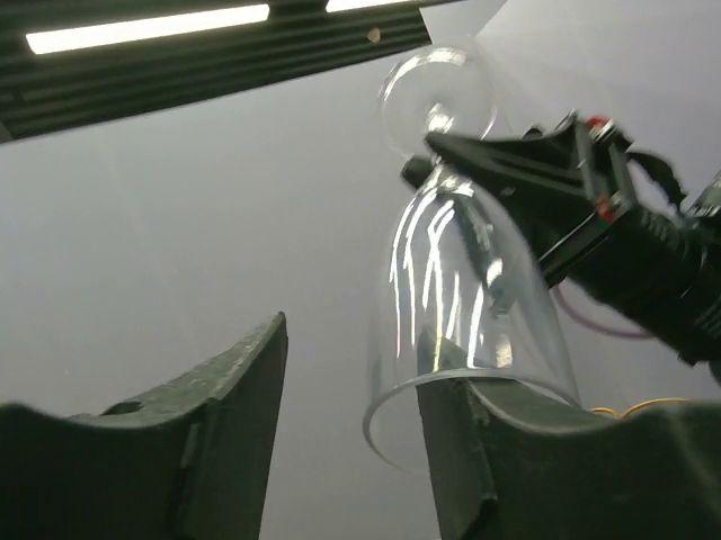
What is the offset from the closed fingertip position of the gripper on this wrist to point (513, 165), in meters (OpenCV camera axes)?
(0.076, -0.068, 0.054)

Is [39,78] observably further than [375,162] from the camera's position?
Yes

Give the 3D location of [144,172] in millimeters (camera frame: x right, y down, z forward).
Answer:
(-337, -163, 713)

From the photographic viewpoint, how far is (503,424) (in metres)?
0.066

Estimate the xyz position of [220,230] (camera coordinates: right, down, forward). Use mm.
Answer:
(-223, -73, 748)

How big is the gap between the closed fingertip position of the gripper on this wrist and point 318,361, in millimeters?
643

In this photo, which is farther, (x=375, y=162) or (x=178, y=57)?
(x=178, y=57)

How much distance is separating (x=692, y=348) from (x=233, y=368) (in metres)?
0.256

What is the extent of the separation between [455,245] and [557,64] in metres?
0.878

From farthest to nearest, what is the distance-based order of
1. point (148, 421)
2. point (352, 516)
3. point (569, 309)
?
1. point (569, 309)
2. point (352, 516)
3. point (148, 421)

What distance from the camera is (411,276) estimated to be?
145mm

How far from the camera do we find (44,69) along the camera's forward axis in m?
2.187

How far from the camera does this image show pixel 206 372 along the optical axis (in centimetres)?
9.6

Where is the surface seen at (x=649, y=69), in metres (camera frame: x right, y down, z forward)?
(0.479, -0.329, 0.703)

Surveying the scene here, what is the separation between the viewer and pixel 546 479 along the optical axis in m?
0.052

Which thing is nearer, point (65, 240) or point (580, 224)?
point (580, 224)

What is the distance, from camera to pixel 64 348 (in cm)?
62.6

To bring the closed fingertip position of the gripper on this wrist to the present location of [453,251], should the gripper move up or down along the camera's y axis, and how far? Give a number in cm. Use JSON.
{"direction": "up", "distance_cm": 2.6}

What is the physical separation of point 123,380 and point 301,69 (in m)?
3.050

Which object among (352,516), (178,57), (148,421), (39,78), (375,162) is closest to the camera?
(148,421)

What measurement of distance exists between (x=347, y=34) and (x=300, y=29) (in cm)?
42.3

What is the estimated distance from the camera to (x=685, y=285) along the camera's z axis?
0.225 meters

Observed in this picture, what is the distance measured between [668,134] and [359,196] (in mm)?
531

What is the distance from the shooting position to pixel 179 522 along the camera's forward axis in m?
0.067

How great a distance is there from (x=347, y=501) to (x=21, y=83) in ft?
8.520

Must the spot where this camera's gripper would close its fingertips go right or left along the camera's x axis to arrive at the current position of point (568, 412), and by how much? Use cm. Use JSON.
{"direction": "right", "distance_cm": 3.8}

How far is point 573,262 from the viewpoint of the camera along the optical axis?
215 millimetres
